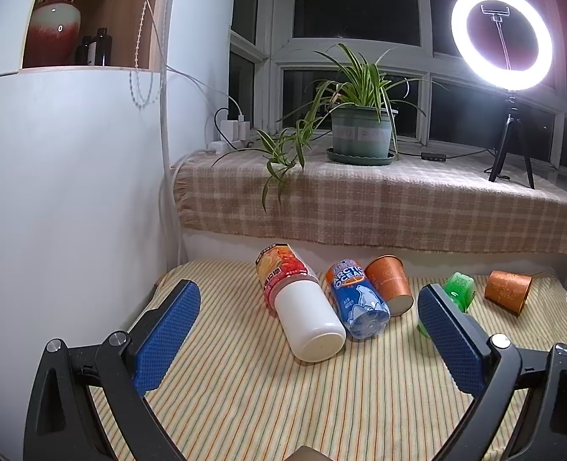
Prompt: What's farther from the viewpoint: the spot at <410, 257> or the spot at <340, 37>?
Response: spot at <340, 37>

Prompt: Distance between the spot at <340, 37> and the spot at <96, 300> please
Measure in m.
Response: 1.273

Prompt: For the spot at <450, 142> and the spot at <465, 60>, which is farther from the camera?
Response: spot at <450, 142>

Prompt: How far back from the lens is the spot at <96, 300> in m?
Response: 0.347

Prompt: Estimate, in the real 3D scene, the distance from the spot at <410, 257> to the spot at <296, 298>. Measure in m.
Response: 0.258

